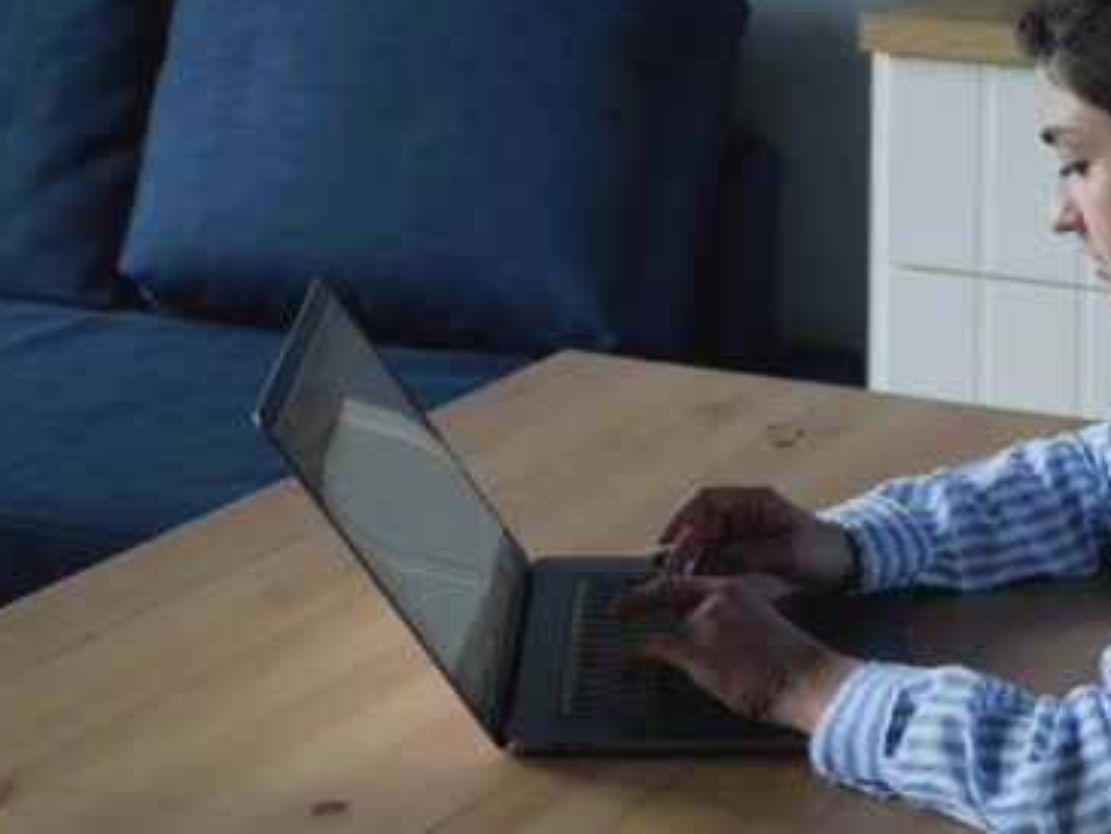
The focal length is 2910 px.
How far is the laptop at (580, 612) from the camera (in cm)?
165.6
